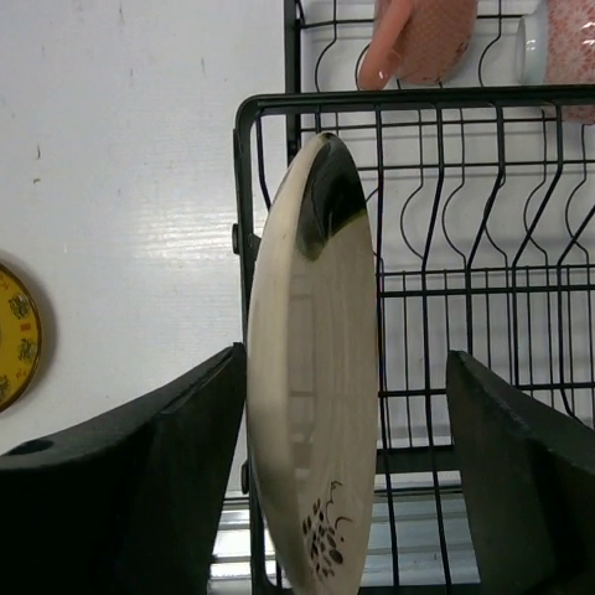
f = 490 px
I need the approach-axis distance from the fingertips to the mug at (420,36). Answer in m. 0.282
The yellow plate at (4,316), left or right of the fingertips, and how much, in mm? left: 317
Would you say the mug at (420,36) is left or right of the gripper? right
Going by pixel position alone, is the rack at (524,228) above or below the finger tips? above
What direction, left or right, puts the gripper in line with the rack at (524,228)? right
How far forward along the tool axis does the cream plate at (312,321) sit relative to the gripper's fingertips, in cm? 0.8
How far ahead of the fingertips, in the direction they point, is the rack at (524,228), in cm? 23.7
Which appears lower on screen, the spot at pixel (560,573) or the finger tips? the spot at pixel (560,573)
